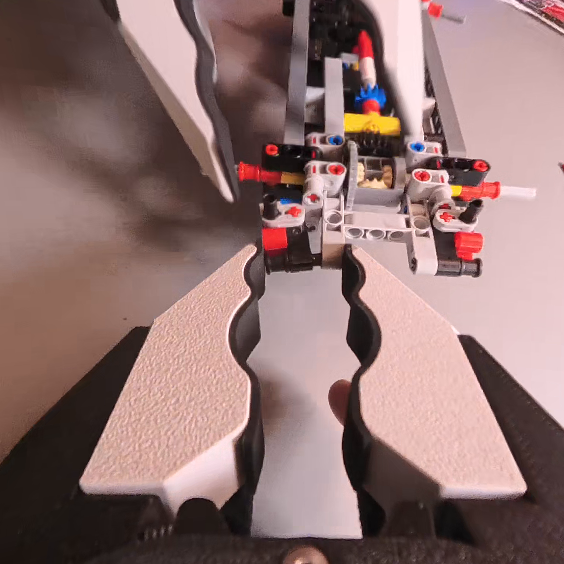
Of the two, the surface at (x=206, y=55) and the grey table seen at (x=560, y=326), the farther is the grey table seen at (x=560, y=326).
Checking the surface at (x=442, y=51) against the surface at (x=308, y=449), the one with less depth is the surface at (x=308, y=449).
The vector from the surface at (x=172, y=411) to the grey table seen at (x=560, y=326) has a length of twenty-one centimetres.
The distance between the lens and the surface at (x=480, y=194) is sixteen centimetres.
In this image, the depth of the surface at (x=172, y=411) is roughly eight centimetres.
